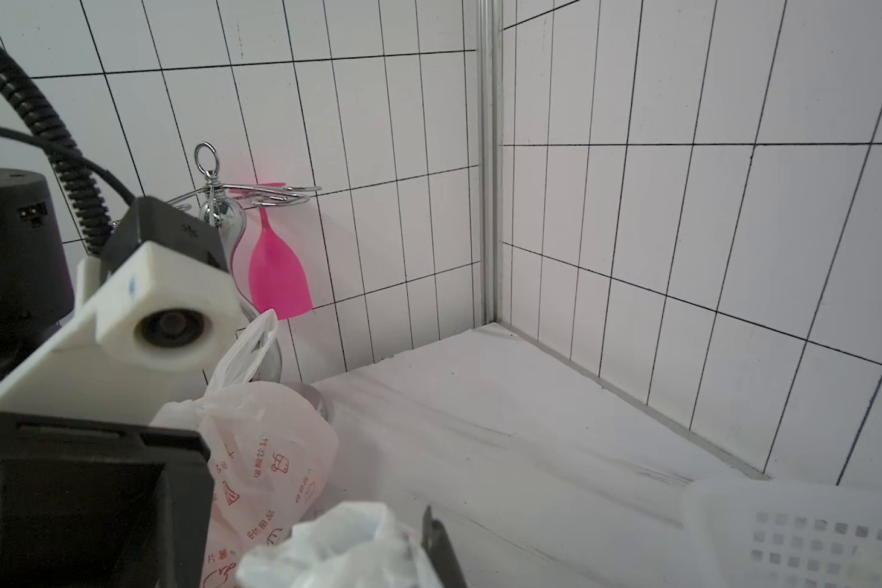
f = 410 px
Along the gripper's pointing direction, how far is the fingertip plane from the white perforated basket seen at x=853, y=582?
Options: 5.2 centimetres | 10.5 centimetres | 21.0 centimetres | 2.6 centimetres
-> 10.5 centimetres
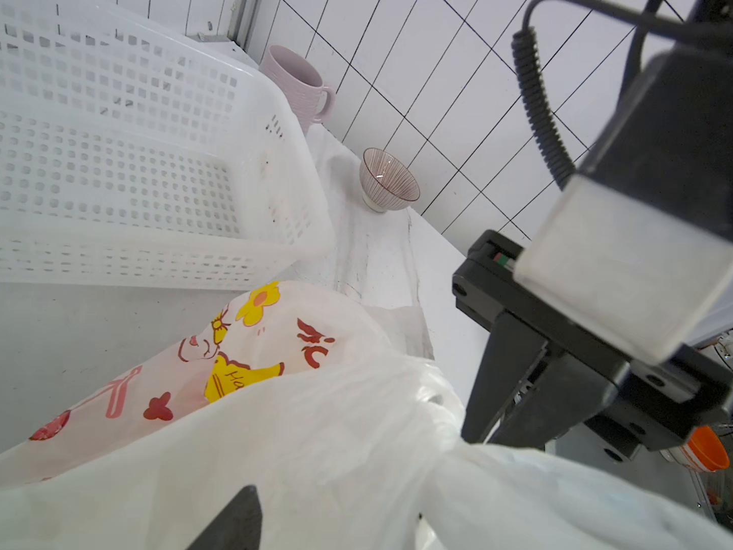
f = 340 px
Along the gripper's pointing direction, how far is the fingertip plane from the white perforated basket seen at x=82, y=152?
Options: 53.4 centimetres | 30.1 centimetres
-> 30.1 centimetres
